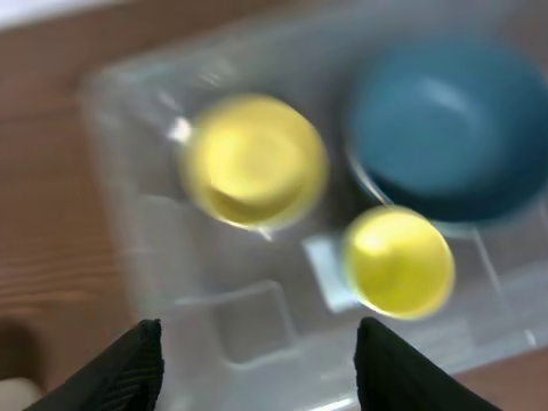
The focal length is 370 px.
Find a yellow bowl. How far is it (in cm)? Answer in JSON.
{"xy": [399, 257], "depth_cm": 29.8}
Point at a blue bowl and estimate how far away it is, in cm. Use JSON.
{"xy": [457, 140], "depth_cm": 35.5}
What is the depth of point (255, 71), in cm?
42.4
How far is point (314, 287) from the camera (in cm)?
37.5
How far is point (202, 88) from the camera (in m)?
0.424
